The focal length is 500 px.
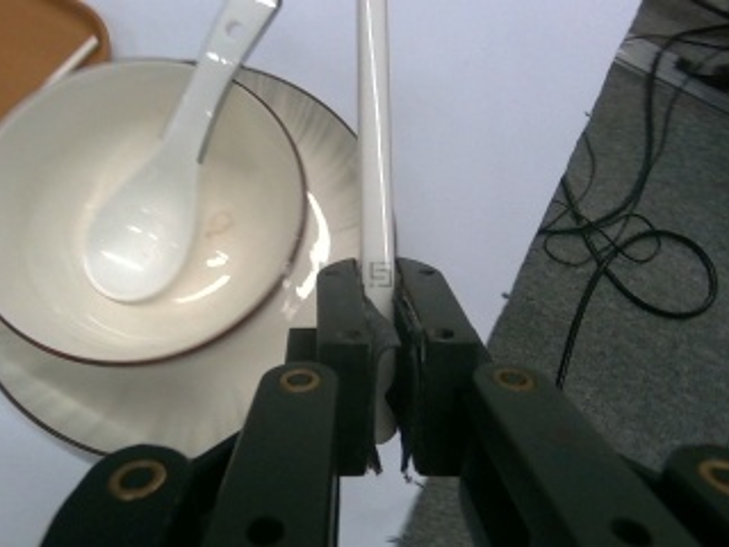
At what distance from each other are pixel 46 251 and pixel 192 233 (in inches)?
2.23

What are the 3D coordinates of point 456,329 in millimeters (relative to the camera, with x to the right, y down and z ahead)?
(15, 9, 81)

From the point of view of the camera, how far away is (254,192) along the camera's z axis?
0.216 metres

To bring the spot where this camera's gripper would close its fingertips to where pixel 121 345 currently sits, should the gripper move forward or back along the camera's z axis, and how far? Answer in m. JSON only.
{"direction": "forward", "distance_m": 0.066}

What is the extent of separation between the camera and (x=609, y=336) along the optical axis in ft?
3.205

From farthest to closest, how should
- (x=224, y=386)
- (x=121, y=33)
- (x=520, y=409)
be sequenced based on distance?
(x=121, y=33) → (x=224, y=386) → (x=520, y=409)

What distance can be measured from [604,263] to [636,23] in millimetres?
657

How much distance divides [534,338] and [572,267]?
17.2cm

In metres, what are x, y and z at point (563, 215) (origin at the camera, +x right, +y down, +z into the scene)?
(0.408, -0.119, 1.043)

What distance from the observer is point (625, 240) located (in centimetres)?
104.4

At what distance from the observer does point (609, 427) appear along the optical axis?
92.6 centimetres

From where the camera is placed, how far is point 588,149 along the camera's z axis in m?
1.103

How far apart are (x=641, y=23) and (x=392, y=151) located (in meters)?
1.298

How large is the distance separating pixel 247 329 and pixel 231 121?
3.56 inches

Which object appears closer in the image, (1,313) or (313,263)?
(1,313)

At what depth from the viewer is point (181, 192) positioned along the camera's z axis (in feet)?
0.647

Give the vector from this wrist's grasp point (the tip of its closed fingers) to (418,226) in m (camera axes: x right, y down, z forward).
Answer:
(0.026, -0.031, 0.147)

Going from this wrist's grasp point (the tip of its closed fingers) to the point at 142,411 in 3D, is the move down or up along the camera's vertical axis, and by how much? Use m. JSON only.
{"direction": "down", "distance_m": 0.051}

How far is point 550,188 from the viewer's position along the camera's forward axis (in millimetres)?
278

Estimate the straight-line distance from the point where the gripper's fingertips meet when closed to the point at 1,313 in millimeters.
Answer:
121

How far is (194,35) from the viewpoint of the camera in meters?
0.274

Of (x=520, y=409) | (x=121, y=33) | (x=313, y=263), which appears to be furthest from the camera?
(x=121, y=33)

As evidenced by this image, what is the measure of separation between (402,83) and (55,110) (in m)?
0.180

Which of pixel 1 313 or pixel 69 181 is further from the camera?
pixel 69 181

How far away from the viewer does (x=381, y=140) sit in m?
0.113

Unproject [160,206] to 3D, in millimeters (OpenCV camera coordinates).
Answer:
(-84, -28, 200)
